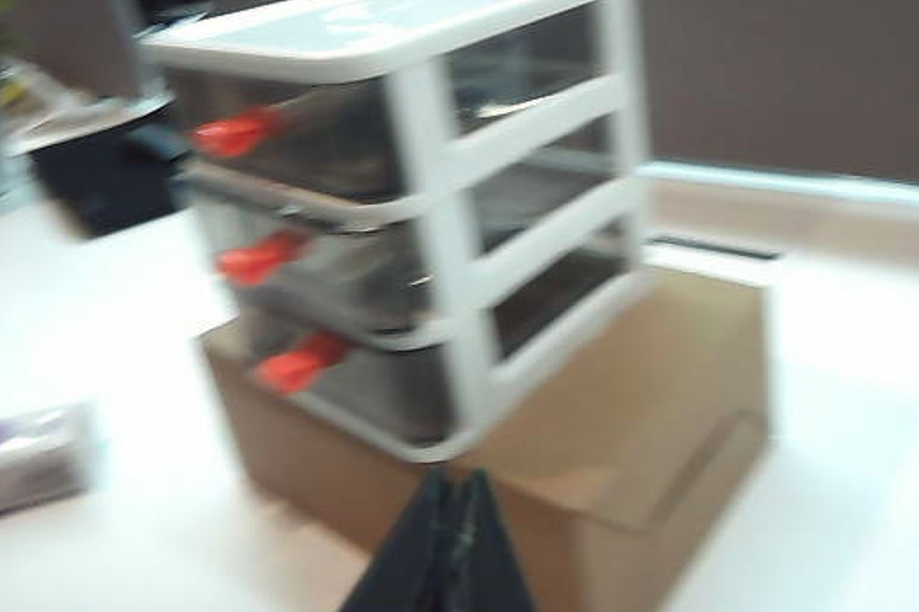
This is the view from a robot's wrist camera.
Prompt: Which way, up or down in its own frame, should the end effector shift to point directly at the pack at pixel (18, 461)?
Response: Down.

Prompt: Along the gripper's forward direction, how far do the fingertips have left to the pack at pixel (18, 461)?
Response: About 8.7 inches.

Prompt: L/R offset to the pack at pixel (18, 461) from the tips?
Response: 10.6 inches to the left.

